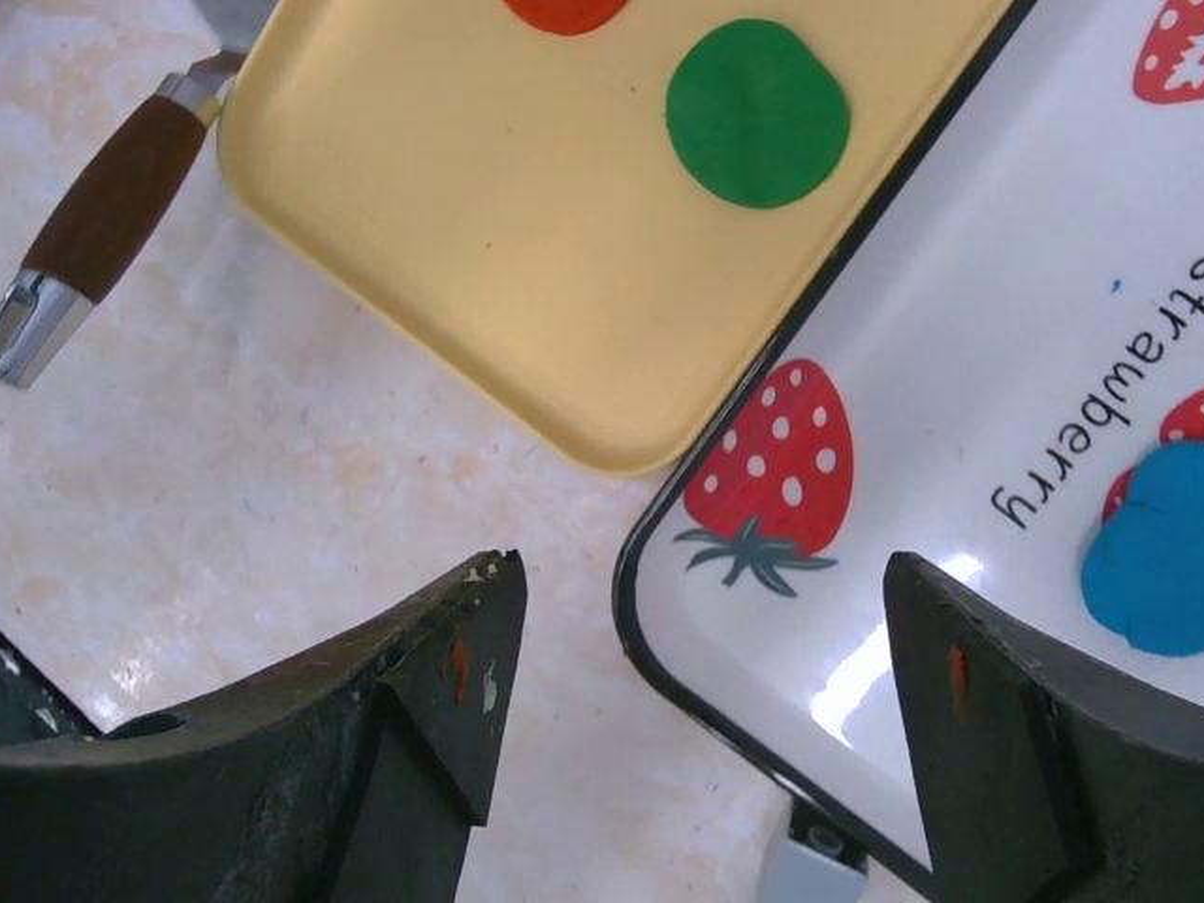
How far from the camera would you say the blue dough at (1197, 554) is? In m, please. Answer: 0.267 m
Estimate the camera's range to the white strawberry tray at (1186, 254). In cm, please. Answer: 26.9 cm
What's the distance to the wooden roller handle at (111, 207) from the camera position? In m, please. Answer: 0.271 m
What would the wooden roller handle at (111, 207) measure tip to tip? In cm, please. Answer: 7.5 cm
